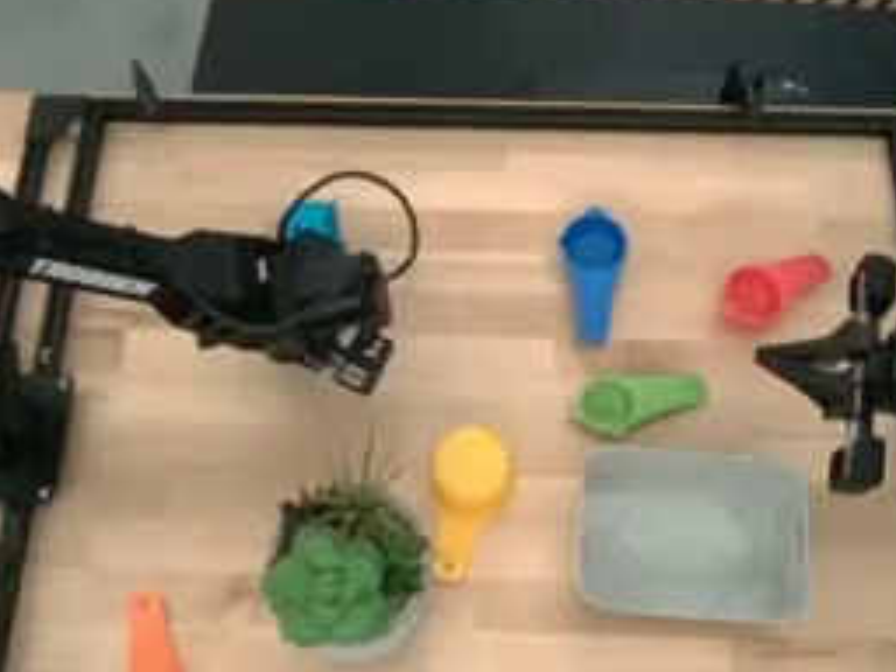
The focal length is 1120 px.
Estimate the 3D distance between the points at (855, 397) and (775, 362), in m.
0.067
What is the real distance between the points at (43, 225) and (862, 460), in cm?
60.7
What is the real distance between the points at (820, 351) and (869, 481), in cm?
10.9
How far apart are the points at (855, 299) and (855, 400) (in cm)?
10.3
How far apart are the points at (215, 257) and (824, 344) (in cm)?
47.5
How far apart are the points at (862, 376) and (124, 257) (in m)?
0.568
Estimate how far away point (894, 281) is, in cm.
88.2
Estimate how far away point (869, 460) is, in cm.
83.5
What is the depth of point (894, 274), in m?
0.883
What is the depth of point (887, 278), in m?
0.880
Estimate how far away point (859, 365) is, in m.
0.885
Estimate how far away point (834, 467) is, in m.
0.889
